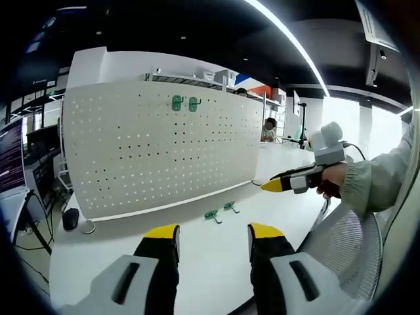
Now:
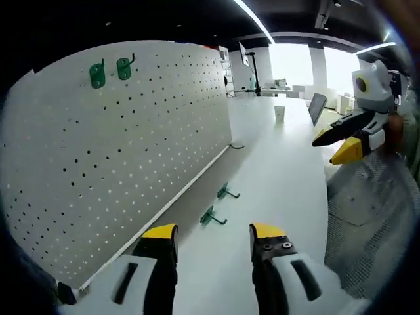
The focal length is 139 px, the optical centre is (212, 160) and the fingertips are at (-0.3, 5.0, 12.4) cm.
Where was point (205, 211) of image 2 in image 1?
[210, 210]
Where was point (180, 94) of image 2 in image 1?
[224, 131]
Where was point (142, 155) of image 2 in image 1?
[179, 161]
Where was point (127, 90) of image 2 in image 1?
[191, 118]
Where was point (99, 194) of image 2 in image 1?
[142, 171]
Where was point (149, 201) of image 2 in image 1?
[171, 193]
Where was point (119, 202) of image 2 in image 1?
[152, 182]
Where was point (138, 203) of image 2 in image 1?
[162, 190]
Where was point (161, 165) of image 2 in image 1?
[188, 173]
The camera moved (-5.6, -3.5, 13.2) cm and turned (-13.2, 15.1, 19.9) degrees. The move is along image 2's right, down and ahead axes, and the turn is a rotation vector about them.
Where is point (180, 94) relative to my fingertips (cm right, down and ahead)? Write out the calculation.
In image 1: (224, 131)
Lens distortion: too large to triangulate
Depth ≈ 28.6 cm
Right of the camera ≈ -7.4 cm
Down from the camera ≈ -14.9 cm
Offset = (right, down, depth) - fingertips = (-7.4, -14.9, 28.6) - (-0.3, 5.0, 12.4) = (-7.1, -19.9, 16.2) cm
Between the fingers? no
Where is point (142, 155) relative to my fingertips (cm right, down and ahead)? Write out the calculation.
In image 1: (179, 161)
Lens distortion: too large to triangulate
Depth ≈ 23.8 cm
Right of the camera ≈ -13.2 cm
Down from the camera ≈ -0.9 cm
Offset = (right, down, depth) - fingertips = (-13.2, -0.9, 23.8) - (-0.3, 5.0, 12.4) = (-12.9, -5.9, 11.4) cm
Between the fingers? no
